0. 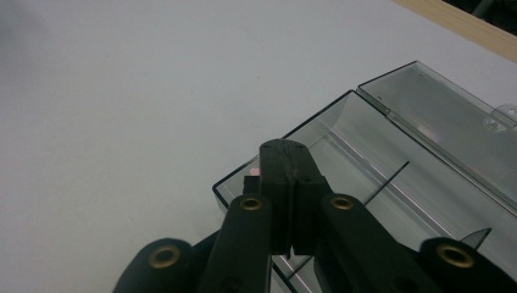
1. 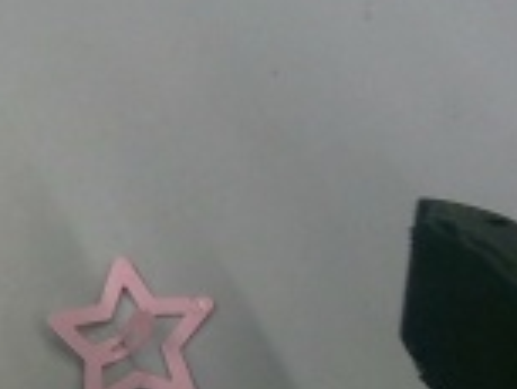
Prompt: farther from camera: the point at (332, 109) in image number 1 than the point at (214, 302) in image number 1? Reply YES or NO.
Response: YES

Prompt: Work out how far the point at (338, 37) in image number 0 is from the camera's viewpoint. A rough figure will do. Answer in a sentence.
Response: Measured from the camera, the point at (338, 37) in image number 0 is 300 millimetres away.

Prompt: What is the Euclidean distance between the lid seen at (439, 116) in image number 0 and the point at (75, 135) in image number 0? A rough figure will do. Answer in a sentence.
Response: Taking depth into account, the lid seen at (439, 116) in image number 0 and the point at (75, 135) in image number 0 are 319 millimetres apart.

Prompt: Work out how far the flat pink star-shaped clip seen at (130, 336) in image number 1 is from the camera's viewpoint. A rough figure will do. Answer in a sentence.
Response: The flat pink star-shaped clip seen at (130, 336) in image number 1 is at a depth of 133 millimetres.

